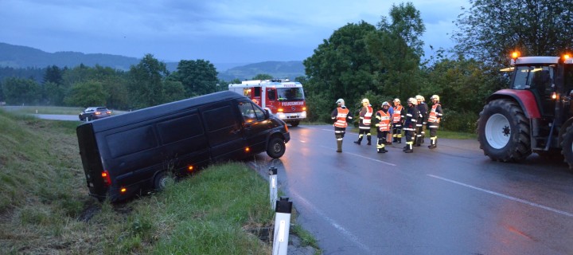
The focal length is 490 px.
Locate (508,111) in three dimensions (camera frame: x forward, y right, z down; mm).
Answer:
(12961, 5888, -433)

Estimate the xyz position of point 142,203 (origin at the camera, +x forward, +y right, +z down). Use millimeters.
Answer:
(10969, -3230, 1709)

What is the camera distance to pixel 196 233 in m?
5.96

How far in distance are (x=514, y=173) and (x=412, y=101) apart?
19.1 feet

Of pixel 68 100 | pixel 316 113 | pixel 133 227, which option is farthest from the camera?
pixel 68 100

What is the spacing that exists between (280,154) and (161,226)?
28.7 ft

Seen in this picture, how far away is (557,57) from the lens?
12438 mm

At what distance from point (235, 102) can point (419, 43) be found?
47.5ft

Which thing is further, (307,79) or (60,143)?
(307,79)

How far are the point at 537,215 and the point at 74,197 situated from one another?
423 inches

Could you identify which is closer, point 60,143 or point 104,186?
point 104,186

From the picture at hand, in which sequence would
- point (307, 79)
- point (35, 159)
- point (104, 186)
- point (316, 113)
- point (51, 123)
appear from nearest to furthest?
point (104, 186)
point (35, 159)
point (51, 123)
point (316, 113)
point (307, 79)

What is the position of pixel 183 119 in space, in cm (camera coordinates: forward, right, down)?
(1270, -268, -22)

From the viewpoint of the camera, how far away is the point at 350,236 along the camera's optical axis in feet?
22.0

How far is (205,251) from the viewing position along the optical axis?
5414 mm

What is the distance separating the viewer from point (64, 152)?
2127 cm

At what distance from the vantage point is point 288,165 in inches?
557

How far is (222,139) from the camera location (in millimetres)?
13672

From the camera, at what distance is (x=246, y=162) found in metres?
15.2

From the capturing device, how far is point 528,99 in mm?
12758

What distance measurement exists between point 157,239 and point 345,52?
4110cm

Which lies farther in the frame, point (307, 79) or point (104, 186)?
point (307, 79)

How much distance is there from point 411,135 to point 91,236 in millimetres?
11474
